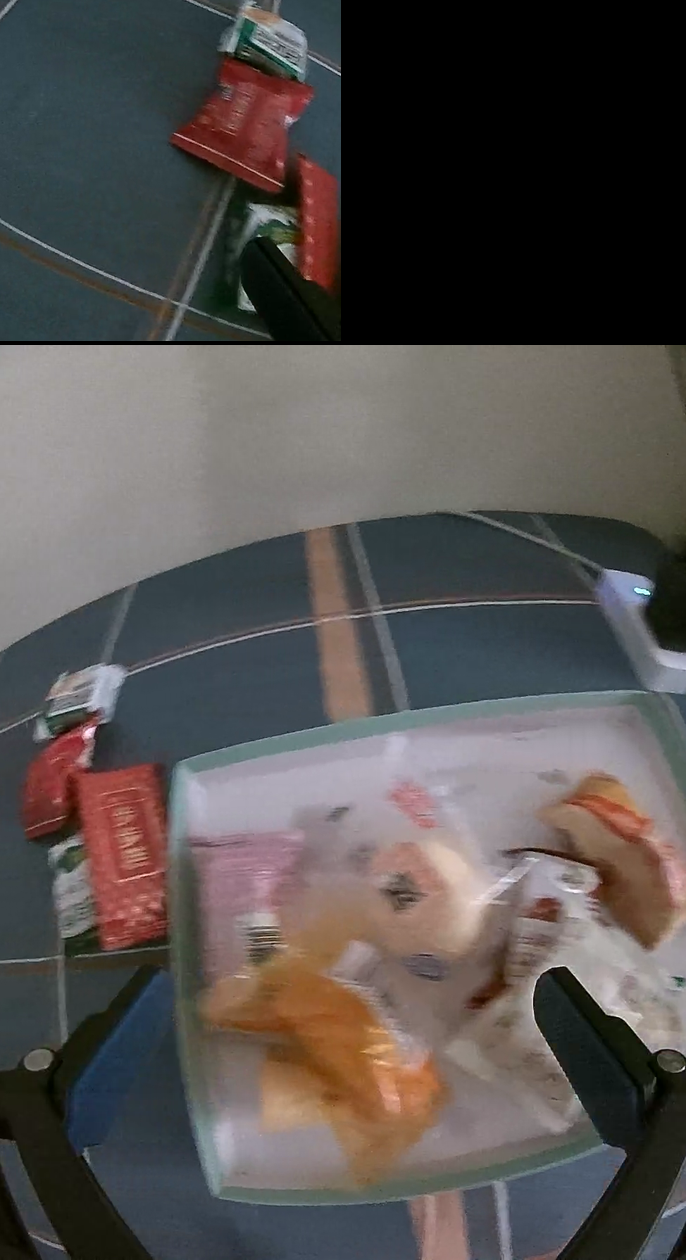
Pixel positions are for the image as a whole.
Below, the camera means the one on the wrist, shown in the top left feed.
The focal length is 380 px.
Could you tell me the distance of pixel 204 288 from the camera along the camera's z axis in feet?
0.700

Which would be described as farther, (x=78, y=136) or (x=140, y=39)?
(x=140, y=39)

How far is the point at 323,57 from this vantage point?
30.3 centimetres

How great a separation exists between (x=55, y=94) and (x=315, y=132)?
0.188 m

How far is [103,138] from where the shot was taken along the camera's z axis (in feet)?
0.744

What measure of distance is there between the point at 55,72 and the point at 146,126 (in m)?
0.069

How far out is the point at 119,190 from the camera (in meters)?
0.219

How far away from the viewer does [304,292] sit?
88 millimetres

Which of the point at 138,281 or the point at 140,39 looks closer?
the point at 138,281

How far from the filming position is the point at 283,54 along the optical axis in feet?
0.841

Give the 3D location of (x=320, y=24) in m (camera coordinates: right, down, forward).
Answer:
(0.147, -0.128, 0.320)

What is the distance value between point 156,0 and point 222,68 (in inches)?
3.07

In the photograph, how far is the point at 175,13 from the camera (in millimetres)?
277

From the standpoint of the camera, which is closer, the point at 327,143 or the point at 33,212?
the point at 33,212

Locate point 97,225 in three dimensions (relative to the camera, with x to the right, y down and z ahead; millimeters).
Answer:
(-40, 31, 209)

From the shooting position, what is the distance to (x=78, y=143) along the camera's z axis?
0.727ft

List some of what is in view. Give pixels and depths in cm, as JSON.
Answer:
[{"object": "red packet", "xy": [247, 121], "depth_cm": 22.2}, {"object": "tablecloth", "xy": [17, 90], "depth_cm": 22.3}]

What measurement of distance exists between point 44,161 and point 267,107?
0.447 feet
